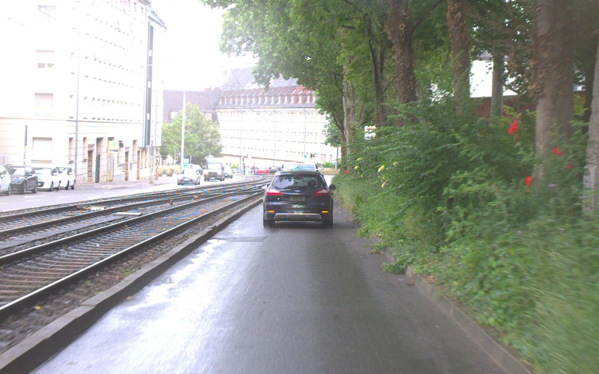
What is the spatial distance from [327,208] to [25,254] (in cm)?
1090

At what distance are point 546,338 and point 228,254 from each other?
12.7 metres

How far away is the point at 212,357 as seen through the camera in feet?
32.0

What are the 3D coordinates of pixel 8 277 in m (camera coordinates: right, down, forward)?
(-4.09, 1.26, 16.93)

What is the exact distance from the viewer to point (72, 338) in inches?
401

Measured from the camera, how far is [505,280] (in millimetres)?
10317

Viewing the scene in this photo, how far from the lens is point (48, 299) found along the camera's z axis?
13.5 metres

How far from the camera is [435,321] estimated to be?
12.2 meters

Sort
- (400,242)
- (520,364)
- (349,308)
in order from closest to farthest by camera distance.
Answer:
1. (520,364)
2. (349,308)
3. (400,242)

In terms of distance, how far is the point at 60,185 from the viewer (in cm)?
6928

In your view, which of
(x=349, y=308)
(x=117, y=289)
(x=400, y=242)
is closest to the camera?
(x=349, y=308)

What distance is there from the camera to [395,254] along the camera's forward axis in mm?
21505

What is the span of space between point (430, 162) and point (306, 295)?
191 inches

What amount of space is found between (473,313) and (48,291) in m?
6.30

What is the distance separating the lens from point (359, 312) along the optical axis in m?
12.8

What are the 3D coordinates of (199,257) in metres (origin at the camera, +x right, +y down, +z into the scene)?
(-1.73, 1.21, 20.95)

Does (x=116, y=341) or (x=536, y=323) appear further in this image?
(x=116, y=341)

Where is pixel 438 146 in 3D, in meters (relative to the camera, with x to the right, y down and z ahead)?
(2.19, -0.63, 19.02)

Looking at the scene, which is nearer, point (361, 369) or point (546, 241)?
point (361, 369)

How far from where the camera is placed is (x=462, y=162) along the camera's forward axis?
18747 millimetres

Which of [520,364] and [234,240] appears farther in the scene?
[234,240]

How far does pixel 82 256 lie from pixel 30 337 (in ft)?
32.2

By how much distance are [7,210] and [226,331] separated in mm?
23597
